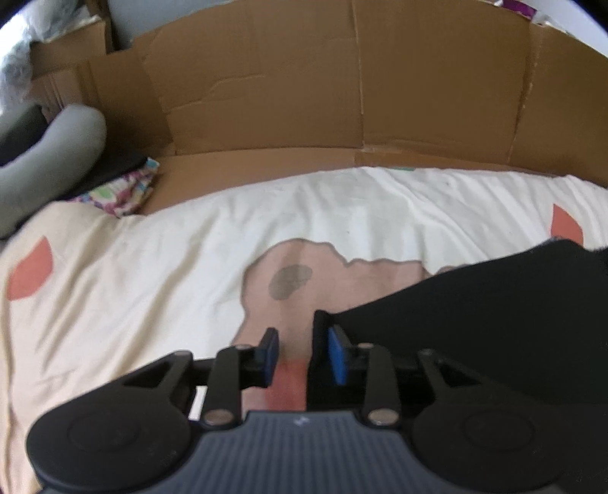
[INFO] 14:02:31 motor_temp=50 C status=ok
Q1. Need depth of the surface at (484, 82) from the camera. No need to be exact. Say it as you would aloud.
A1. two hundred twenty millimetres

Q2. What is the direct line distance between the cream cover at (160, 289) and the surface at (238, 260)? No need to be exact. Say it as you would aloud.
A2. sixty-eight millimetres

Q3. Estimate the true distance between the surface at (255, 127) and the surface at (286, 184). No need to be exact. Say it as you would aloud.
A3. one hundred fifty-seven millimetres

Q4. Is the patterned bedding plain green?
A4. No, it's cream with pinkish-brown and red printed shapes.

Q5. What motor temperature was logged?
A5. 50 C

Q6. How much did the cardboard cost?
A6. Can't tell from the photo.

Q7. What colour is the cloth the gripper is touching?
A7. The cloth at the gripper is black.

